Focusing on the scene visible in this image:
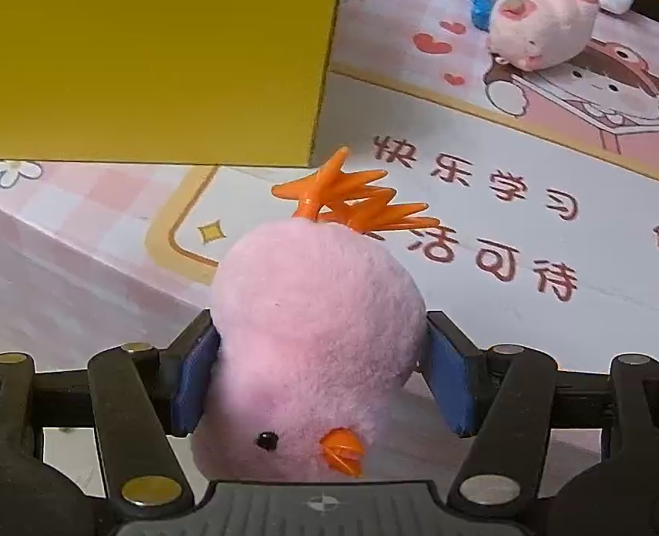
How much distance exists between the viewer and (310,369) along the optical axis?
0.365 ft

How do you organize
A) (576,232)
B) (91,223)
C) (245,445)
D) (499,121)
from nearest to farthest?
1. (245,445)
2. (91,223)
3. (576,232)
4. (499,121)

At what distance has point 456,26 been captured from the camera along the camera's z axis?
18.33 inches

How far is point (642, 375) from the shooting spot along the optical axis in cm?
8.4

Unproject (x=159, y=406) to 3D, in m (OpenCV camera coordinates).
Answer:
(-0.029, 0.025, 0.095)

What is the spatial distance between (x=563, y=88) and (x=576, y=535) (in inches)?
17.65

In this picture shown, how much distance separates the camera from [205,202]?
0.30 metres

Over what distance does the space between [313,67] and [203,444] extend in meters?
0.20

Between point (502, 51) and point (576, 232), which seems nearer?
point (576, 232)

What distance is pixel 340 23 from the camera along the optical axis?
437 millimetres

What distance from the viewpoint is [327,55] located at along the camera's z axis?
26.4 cm

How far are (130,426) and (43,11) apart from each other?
22.6 centimetres

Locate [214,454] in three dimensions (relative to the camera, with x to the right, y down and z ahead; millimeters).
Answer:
(-24, 40, 116)

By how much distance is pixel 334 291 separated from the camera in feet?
0.37

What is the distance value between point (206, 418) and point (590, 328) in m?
0.23

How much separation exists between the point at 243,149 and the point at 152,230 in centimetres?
6.8

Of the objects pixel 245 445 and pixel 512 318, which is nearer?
pixel 245 445

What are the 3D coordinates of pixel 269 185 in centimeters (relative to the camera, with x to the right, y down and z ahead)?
(-3.3, -4.5, 31.0)

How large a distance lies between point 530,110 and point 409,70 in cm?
9.6

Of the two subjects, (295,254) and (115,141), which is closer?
(295,254)

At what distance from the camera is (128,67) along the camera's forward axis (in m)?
0.25

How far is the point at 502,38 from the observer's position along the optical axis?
1.326 ft

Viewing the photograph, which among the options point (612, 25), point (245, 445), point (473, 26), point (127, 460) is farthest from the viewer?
point (612, 25)
